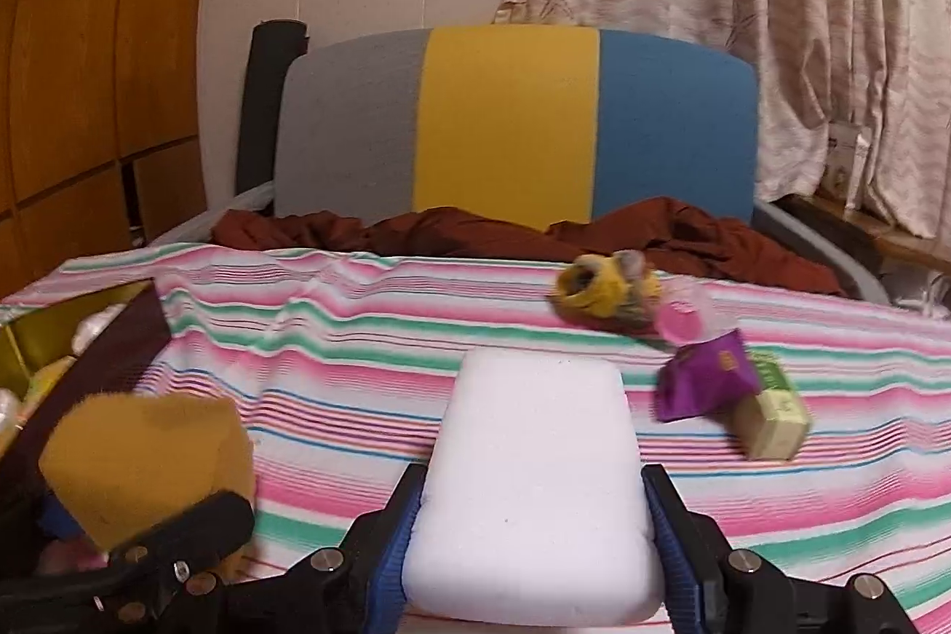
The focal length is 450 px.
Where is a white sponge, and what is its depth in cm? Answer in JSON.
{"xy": [535, 485], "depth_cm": 10.4}
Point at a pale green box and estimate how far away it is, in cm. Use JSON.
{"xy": [773, 412], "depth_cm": 21.0}
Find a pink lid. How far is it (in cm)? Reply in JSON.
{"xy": [677, 321], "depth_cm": 29.3}
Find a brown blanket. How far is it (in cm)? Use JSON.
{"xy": [653, 239], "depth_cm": 54.7}
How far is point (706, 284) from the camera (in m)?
0.416
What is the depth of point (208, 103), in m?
0.999
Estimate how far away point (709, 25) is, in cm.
86.7
